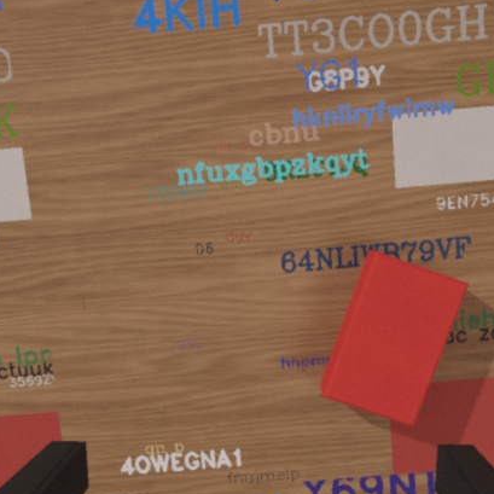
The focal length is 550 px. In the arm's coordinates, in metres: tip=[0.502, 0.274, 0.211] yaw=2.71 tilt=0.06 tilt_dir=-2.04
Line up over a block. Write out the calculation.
Block: at (391, 337)
Going straight down, the gripper lands at: (268, 366)
Error right in the image ~ 0.058 m
Error up in the image ~ 0.020 m
Image right, in the arm's axes = (cos(yaw), sin(yaw)) = (cos(2.71), sin(2.71)) = (-0.908, 0.418)
Image up, in the arm's axes = (-sin(yaw), cos(yaw)) = (-0.418, -0.908)
Move = error right * image right + error up * image up = 0.058 * (-0.908, 0.418) + 0.020 * (-0.418, -0.908) = (-0.061, 0.006) m
Target = tip + move = (0.502, 0.274) + (-0.061, 0.006) = (0.441, 0.280) m
Length of the move = sqrt((-0.061)**2 + 0.006**2) = 0.061 m
Lined up before moving (within 0.02 m)? 0.061 >= 0.02, so no
